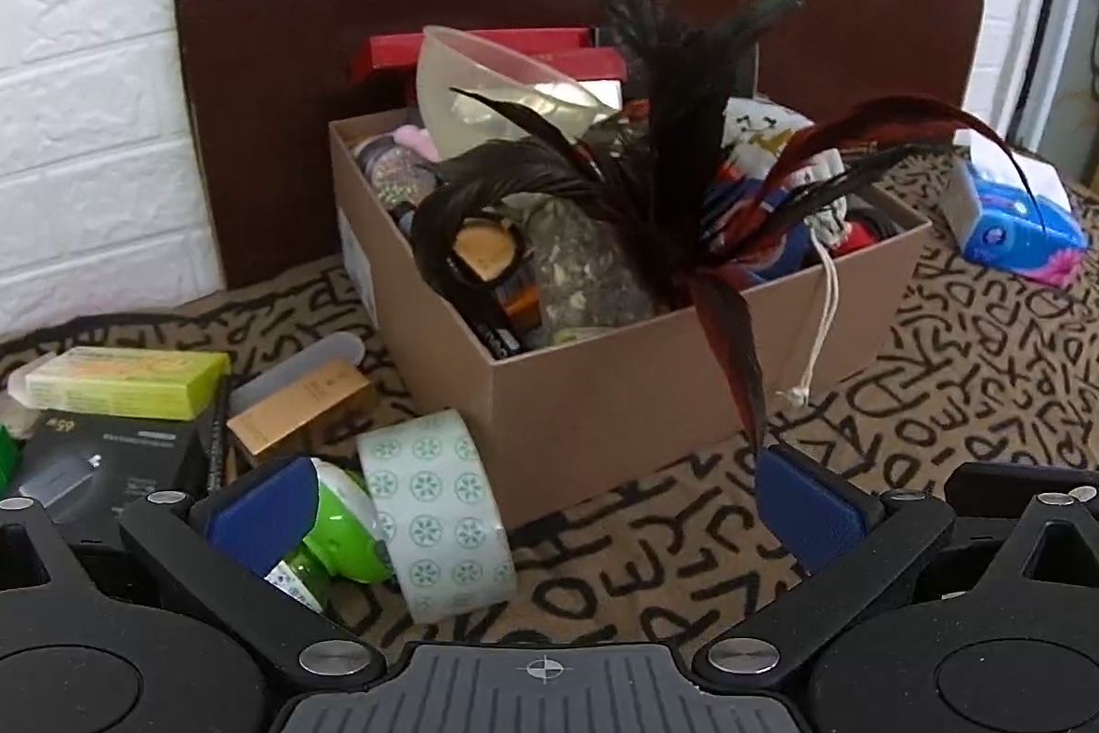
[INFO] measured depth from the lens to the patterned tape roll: 25.5 centimetres
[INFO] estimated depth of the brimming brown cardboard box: 32.4 centimetres
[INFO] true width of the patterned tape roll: 4.7 centimetres
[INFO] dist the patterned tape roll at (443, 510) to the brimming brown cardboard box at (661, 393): 12.2 centimetres
